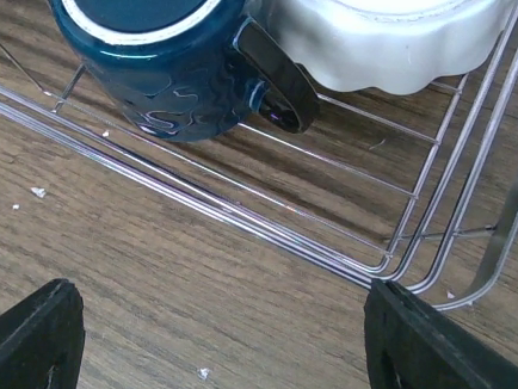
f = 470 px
If air were blown at the dark blue mug from the outside inward toward the photo's middle, which way would the dark blue mug be pushed, right or left?
A: left B: right
B

Were the dark blue mug exchanged with an item placed at the very middle of the picture, in which direction, left or right, would the dark blue mug be carried?
A: left B: right
B

